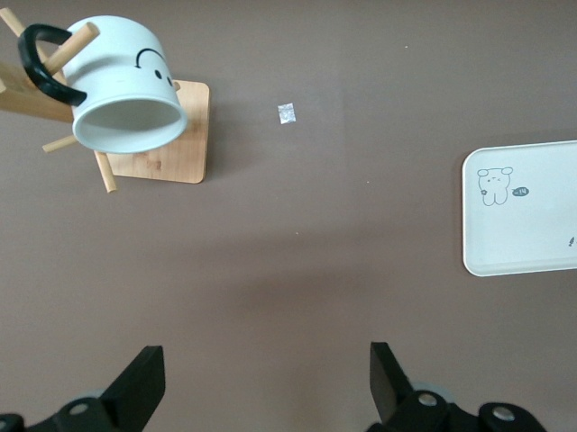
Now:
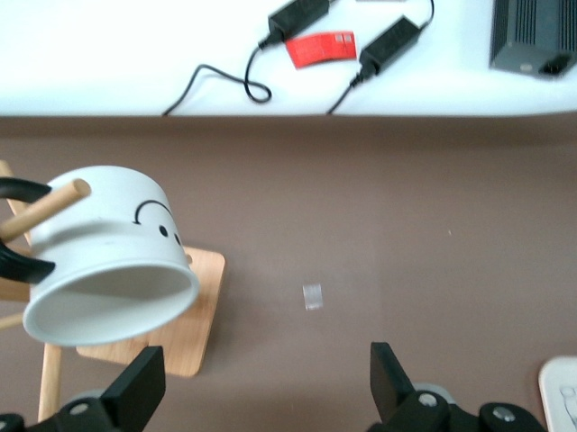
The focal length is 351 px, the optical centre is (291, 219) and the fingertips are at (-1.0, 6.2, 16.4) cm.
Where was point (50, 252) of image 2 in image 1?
[80, 82]
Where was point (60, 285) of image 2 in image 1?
[92, 109]
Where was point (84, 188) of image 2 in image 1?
[95, 28]
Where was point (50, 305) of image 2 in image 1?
[88, 123]
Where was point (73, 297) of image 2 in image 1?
[102, 118]
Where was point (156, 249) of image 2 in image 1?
[154, 88]
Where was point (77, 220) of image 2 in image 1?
[94, 54]
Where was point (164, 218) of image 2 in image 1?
[158, 64]
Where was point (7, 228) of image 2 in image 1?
[51, 63]
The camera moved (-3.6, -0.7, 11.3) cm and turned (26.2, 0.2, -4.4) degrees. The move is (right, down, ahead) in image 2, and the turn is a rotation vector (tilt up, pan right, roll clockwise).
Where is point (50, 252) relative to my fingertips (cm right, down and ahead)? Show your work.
In image 1: (80, 82)
Lens distortion: small
Without the rotation = (80, 82) rotated by (-26.2, -0.2, 4.4) degrees = (98, 234)
Disparity in x = 98 - 50 = 48 px
Pixels from centre = 98 - 291 = -193 px
Depth = (focal length * move right - pixels from centre * move ahead) / disparity = (351 * (-3.6) - (-193) * 11.3) / 48 = (-1263.6 - (-2180.9)) / 48 = 917.3 / 48 = 19.1 cm
Right of the camera ~ -13.3 cm
Down from the camera ~ 1.8 cm
From the fingertips = (right, down, depth) - fingertips = (-13.3, 1.8, 19.1) - (-1.0, 6.2, 16.4) = (-12.3, -4.4, 2.7) cm
Between the fingers? no
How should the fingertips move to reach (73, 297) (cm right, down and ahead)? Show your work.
In image 1: (102, 118)
Lens distortion: small
Without the rotation = (102, 118) rotated by (-26.2, -0.2, 4.4) degrees = (109, 268)
Disparity in x = 109 - 73 = 36 px
Pixels from centre = 109 - 291 = -182 px
Depth = (focal length * move right - pixels from centre * move ahead) / disparity = (351 * (-3.6) - (-182) * 11.3) / 36 = (-1263.6 - (-2056.6)) / 36 = 793 / 36 = 22.0 cm
Right of the camera ~ -13.9 cm
Down from the camera ~ 5.0 cm
From the fingertips = (right, down, depth) - fingertips = (-13.9, 5.0, 22.0) - (-1.0, 6.2, 16.4) = (-12.9, -1.2, 5.6) cm
Between the fingers? no
